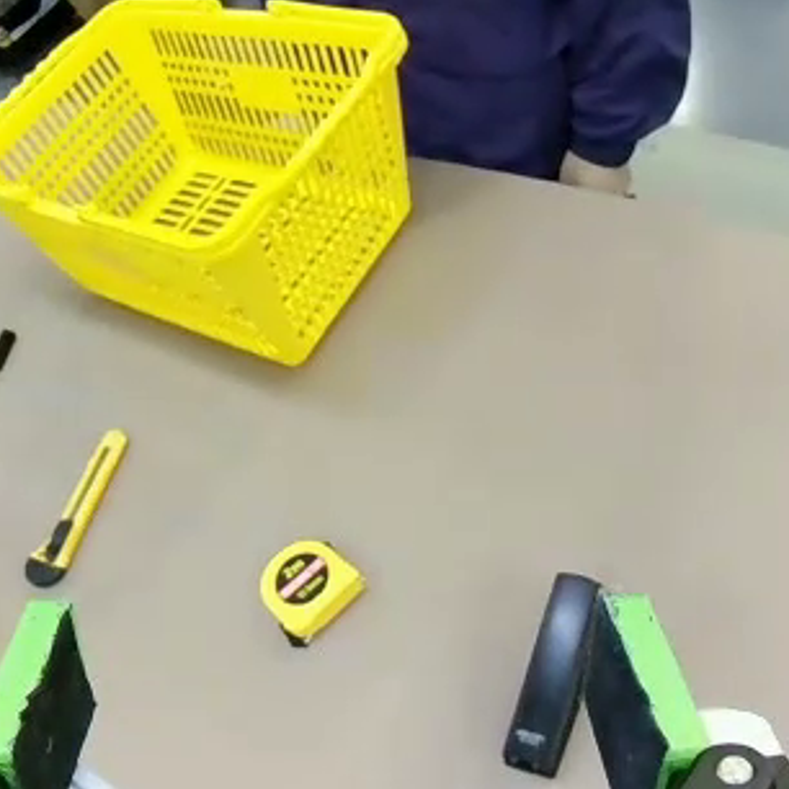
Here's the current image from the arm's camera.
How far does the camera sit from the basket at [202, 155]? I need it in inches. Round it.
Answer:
About 38 in.
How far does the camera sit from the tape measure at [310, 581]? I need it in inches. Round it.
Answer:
About 24 in.
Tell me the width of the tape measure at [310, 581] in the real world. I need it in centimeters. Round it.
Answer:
About 6 cm.
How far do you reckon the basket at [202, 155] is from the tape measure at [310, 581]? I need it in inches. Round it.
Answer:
About 20 in.
